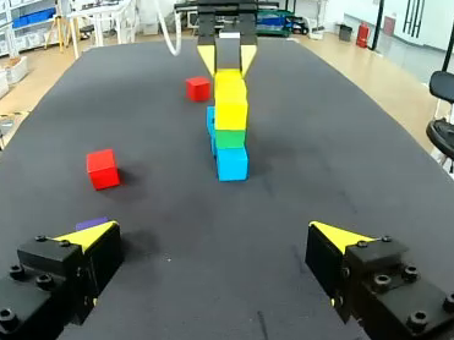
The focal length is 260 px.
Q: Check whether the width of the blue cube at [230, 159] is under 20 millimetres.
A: no
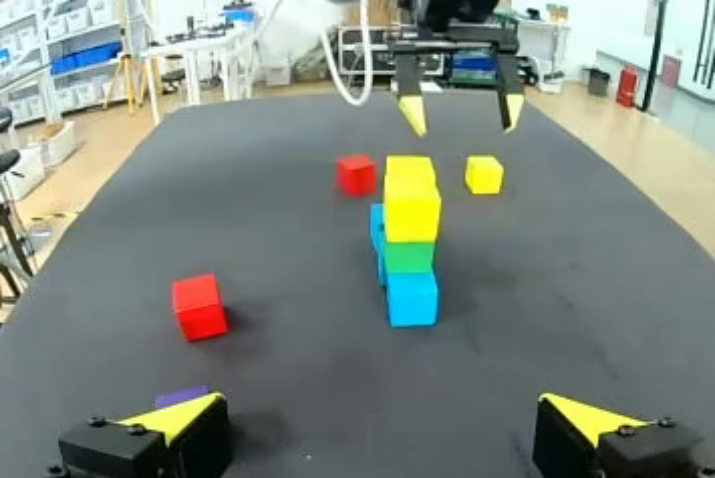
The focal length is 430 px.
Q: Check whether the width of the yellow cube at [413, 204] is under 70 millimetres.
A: yes
